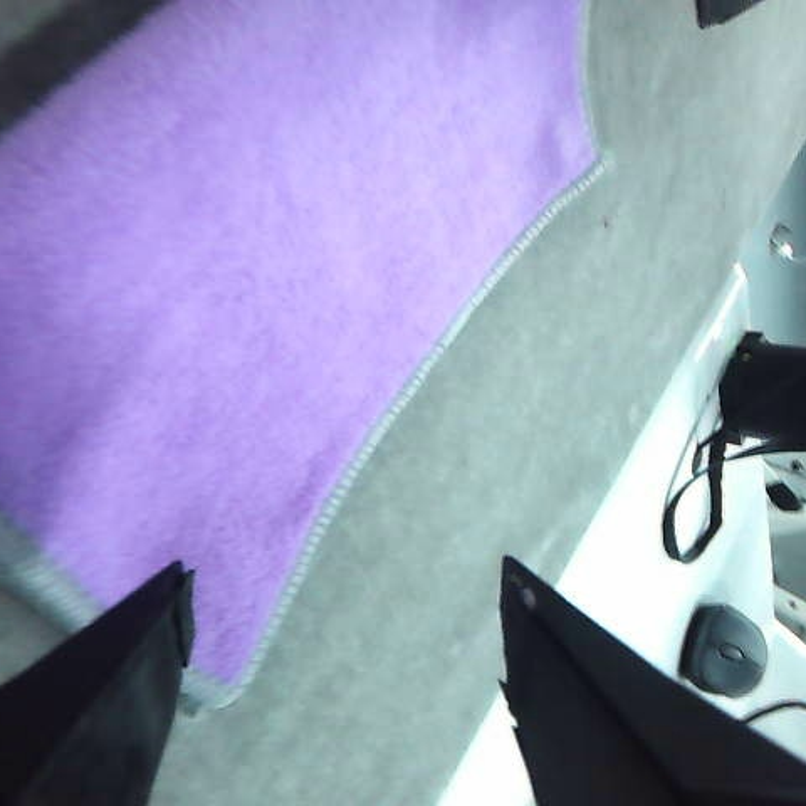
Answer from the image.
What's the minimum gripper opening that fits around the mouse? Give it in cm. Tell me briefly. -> Approximately 5 cm.
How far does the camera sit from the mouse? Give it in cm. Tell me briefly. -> Roughly 51 cm from the viewpoint.
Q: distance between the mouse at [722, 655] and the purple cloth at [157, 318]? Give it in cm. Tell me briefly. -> Around 49 cm, point to point.
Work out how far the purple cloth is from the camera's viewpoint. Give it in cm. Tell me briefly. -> Maybe 15 cm.
